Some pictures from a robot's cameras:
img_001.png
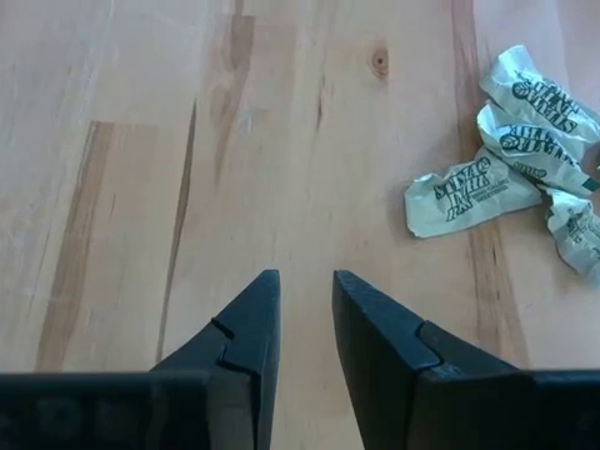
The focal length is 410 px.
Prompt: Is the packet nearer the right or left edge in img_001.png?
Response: Right.

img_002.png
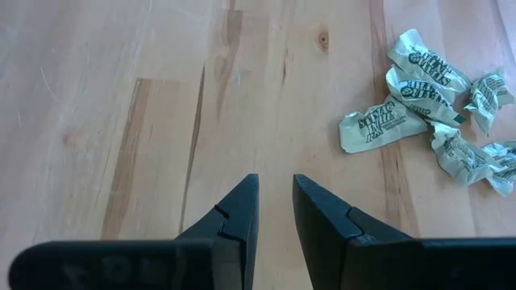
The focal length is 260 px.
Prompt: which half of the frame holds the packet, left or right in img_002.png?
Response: Right.

